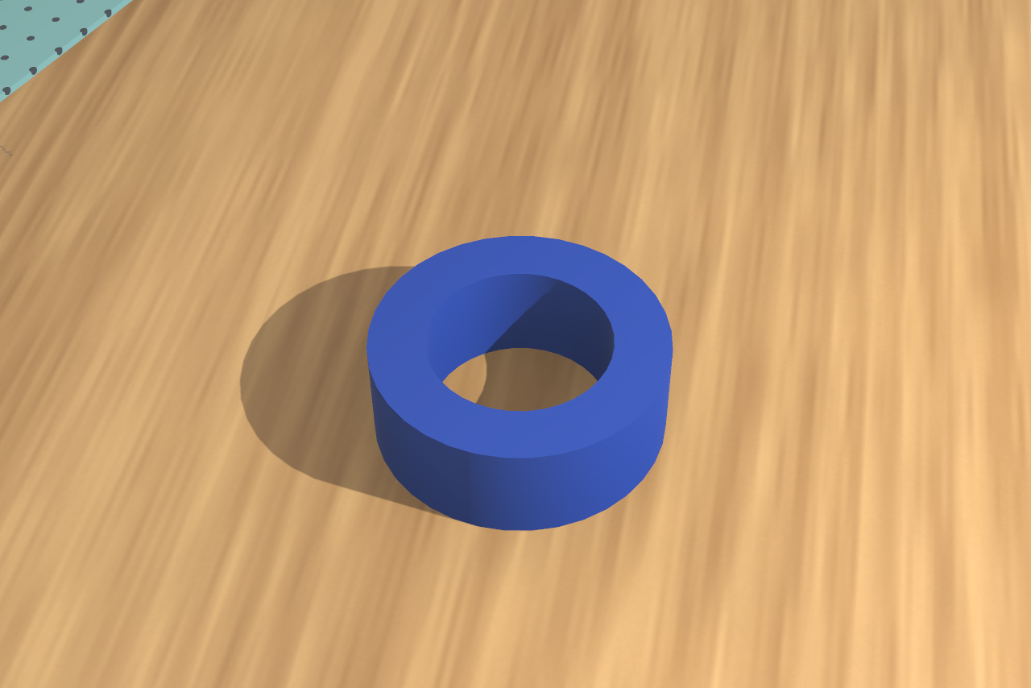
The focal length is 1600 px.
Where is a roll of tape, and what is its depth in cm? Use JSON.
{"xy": [519, 448], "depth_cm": 25.3}
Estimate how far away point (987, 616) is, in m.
0.253
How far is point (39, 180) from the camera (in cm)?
32.8
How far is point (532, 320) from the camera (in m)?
0.289
